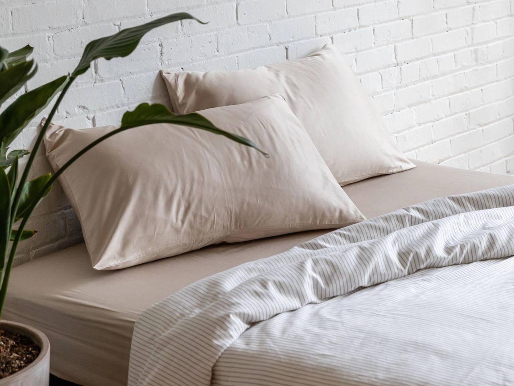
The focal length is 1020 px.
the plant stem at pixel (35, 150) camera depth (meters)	1.73
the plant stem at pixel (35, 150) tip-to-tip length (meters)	0.42
